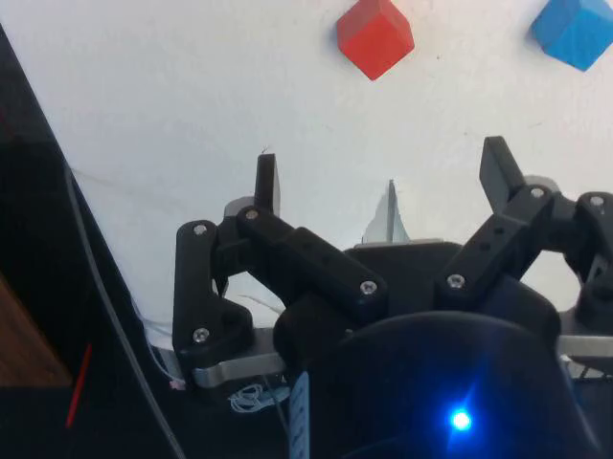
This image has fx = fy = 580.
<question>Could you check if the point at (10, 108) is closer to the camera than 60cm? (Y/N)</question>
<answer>N</answer>
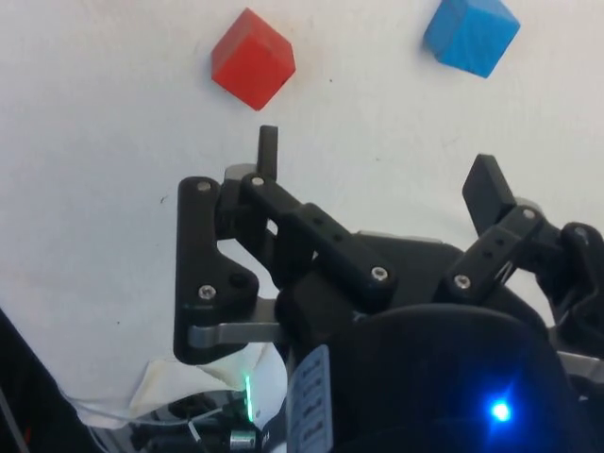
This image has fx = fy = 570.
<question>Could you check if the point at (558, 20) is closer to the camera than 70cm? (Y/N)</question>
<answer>Y</answer>
